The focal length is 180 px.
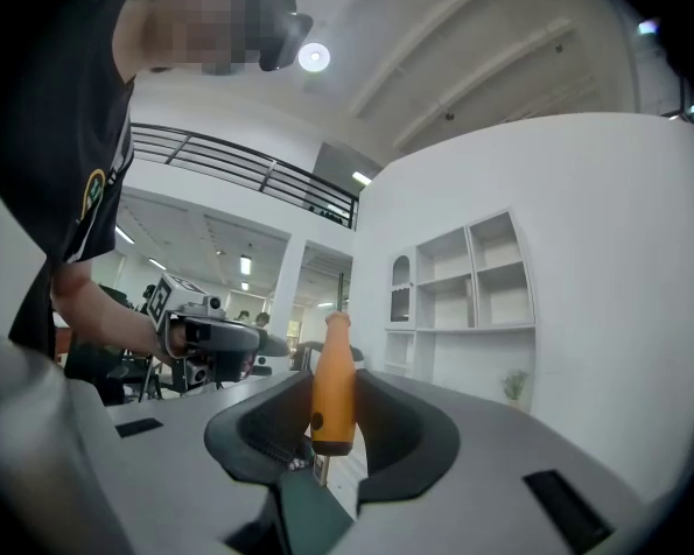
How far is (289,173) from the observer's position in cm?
257.9

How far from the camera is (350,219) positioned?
2.992 meters

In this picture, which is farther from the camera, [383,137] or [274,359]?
[383,137]

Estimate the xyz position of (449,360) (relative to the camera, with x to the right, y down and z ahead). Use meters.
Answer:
(0.730, 0.584, 1.082)

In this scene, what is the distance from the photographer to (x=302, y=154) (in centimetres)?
289.7

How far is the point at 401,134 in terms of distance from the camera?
407.3 centimetres

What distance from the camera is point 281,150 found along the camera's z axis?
266.6 centimetres

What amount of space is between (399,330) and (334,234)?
172.6cm

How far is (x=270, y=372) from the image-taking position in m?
1.081

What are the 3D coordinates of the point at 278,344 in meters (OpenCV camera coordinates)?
(-0.504, 0.492, 1.195)

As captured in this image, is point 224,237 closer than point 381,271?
No

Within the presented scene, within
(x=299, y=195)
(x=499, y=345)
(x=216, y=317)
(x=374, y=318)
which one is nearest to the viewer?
(x=216, y=317)

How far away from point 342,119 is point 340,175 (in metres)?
1.526

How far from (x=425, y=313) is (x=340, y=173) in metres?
3.719

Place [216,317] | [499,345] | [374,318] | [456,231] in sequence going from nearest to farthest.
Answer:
[216,317]
[499,345]
[456,231]
[374,318]

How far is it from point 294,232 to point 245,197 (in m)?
0.778

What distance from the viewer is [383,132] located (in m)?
4.068

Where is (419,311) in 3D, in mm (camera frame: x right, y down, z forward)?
(512, 241, 1189)

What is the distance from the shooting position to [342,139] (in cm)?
333.5

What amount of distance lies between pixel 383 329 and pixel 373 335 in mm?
151

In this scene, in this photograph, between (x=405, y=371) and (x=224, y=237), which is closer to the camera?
(x=405, y=371)

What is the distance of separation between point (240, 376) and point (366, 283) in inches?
79.87

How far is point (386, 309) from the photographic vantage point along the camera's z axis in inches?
55.62
